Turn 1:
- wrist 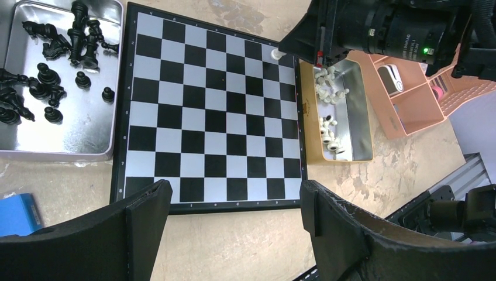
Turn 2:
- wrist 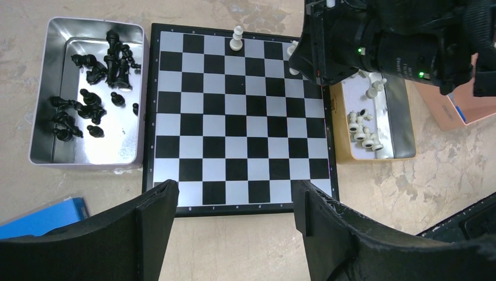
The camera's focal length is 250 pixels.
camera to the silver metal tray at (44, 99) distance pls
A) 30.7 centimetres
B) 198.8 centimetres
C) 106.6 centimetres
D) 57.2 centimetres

A

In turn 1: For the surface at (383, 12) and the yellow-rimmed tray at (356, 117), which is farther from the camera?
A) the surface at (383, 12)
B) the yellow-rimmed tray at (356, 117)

B

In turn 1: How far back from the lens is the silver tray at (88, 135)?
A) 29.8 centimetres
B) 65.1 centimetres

A

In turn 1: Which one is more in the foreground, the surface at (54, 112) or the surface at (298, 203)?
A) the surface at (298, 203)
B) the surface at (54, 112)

B

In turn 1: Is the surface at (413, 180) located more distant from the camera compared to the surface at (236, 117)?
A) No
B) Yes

B

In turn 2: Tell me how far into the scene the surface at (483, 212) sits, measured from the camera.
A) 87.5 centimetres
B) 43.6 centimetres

B

